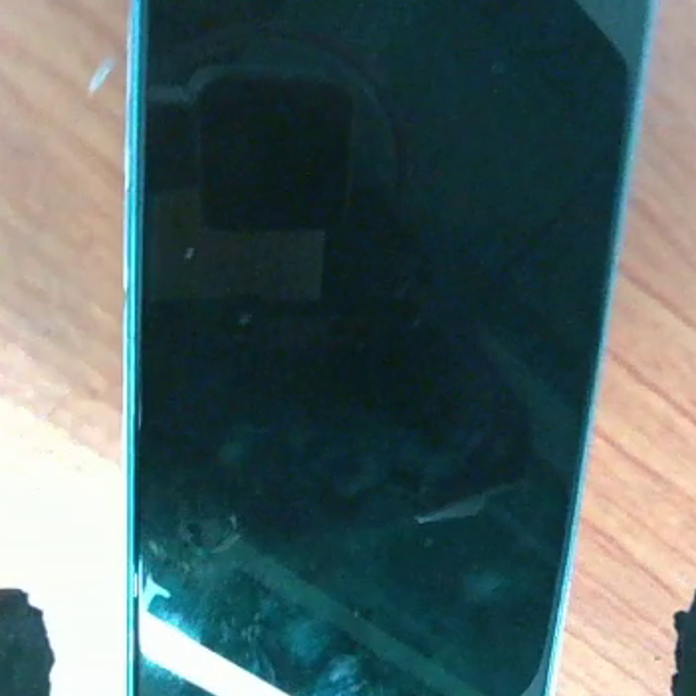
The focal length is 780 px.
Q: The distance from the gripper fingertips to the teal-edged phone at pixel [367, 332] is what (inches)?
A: 1.8 inches.
